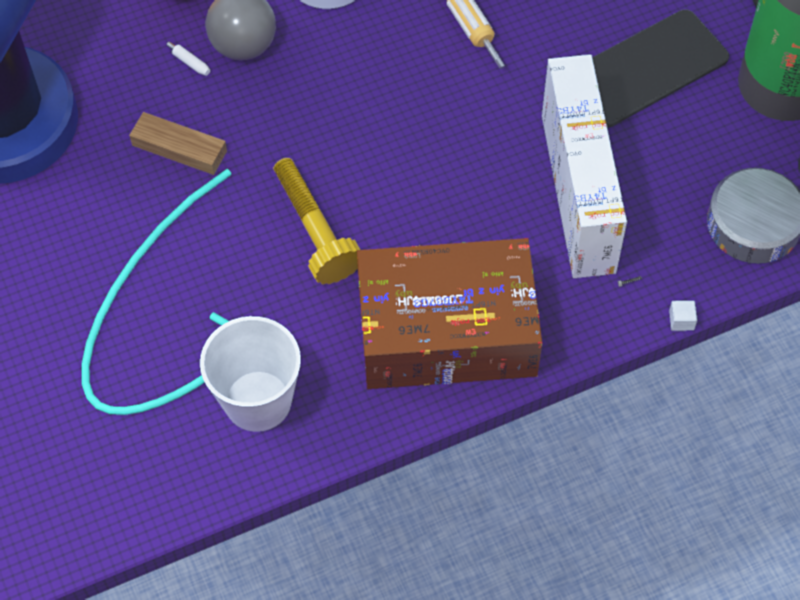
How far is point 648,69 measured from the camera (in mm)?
1641

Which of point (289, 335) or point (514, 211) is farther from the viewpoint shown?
point (514, 211)

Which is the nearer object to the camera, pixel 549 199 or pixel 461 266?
pixel 461 266

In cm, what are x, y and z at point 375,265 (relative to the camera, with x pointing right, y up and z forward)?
(-2.1, 3.0, 147.4)

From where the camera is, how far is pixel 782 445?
2.452m

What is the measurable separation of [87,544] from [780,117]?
0.747 m

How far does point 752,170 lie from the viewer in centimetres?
155.4

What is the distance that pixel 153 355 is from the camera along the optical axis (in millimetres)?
1510

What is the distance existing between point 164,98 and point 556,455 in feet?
3.320

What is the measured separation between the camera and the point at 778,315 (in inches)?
100.44

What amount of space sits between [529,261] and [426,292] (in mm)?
93

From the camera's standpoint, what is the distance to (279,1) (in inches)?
66.68

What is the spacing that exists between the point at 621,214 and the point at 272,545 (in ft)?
3.521

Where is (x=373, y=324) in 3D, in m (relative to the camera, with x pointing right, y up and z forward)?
(-0.022, -0.021, 1.447)

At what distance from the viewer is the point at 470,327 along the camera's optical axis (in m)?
1.445

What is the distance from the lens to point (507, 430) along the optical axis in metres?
2.467

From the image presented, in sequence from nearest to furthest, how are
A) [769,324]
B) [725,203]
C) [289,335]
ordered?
[289,335], [725,203], [769,324]
